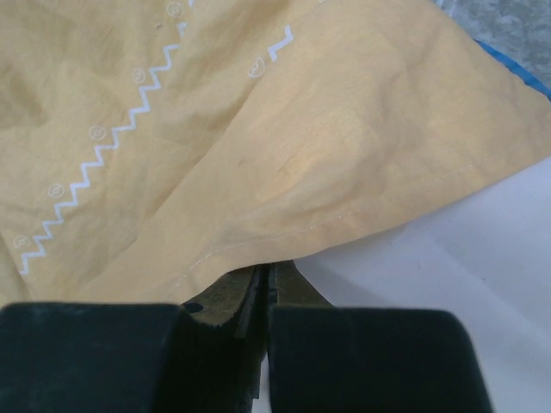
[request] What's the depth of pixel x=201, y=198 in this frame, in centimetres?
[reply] about 18.3 centimetres
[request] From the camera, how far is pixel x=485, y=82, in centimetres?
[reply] about 19.2 centimetres
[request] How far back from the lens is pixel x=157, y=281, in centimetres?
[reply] about 17.2 centimetres
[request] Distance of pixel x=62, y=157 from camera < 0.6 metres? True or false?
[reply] true
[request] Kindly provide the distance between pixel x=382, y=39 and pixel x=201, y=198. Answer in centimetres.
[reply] about 12.7 centimetres
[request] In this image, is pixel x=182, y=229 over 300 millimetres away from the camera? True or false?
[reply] false
